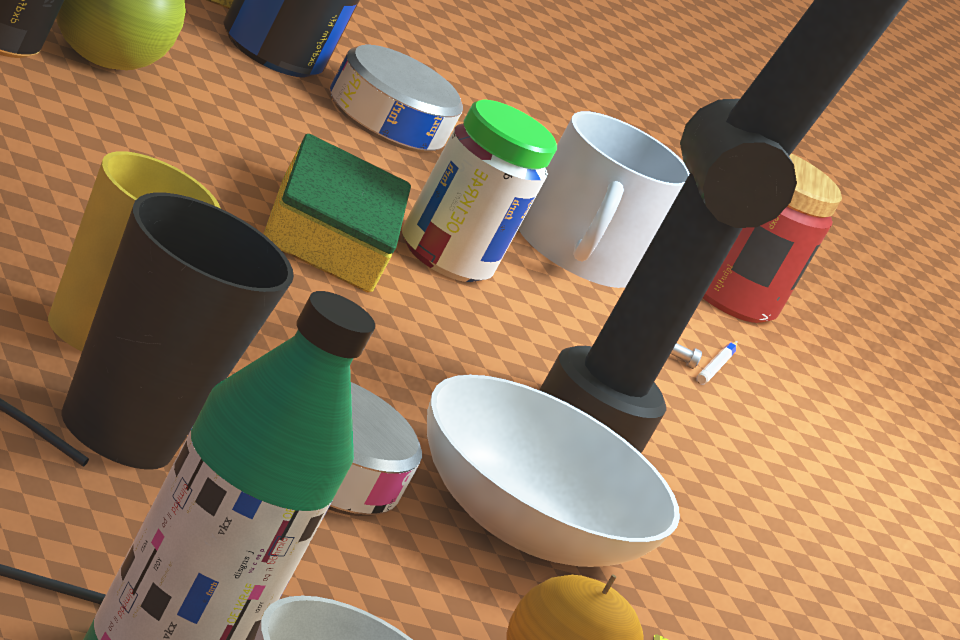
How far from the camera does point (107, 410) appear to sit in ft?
5.05

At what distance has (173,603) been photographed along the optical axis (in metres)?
1.35

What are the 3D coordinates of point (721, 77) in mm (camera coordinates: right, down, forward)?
(194, -195, 2595)

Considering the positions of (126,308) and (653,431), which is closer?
(126,308)

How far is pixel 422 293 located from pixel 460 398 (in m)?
0.20

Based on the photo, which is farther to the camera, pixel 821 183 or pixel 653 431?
pixel 821 183

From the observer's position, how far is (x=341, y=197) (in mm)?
1888

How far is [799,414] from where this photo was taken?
203.3 centimetres

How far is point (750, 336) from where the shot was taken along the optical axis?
211.2 cm

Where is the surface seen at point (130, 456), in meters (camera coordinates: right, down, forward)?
(-0.168, 0.066, 1.551)

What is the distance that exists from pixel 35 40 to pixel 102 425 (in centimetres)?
44.9

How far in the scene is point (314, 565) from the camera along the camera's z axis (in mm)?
1556

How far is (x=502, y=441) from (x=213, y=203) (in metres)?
0.22

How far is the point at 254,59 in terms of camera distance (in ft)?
6.95

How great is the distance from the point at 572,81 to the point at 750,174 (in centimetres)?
64.9

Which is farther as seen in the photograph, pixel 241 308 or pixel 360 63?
pixel 360 63

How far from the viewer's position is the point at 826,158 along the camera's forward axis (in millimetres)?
2538

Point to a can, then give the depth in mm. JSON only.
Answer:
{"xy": [396, 98], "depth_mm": 2088}

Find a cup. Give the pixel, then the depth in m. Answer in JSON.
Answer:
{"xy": [170, 326], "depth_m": 1.513}
